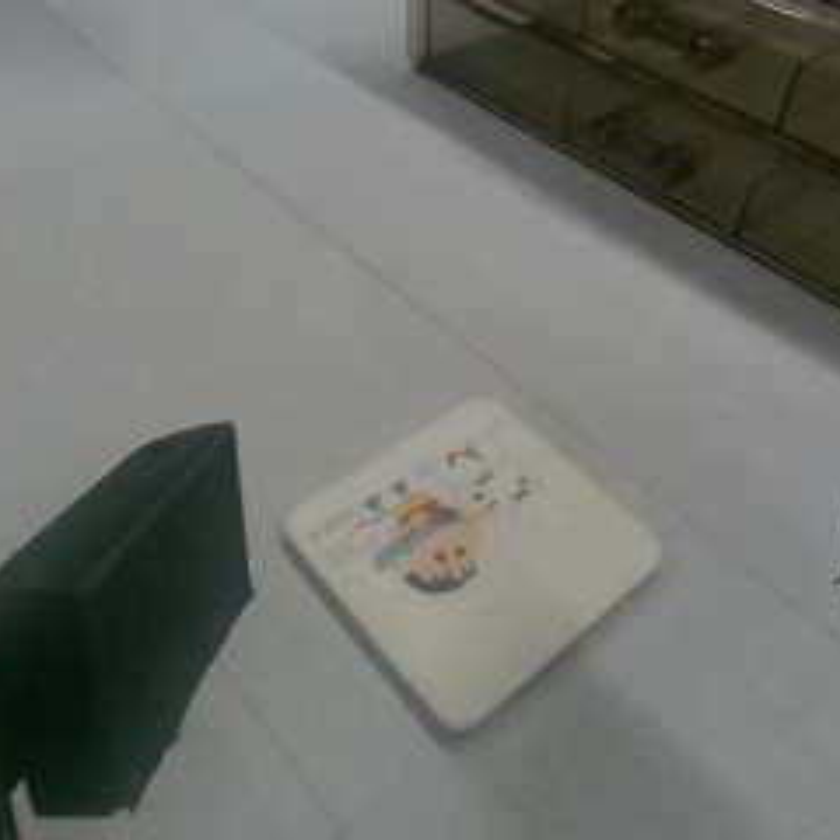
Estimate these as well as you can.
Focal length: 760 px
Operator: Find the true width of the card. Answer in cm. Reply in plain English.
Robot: Looks like 5.4 centimeters.
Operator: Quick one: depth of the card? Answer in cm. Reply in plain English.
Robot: 15.0 centimeters.
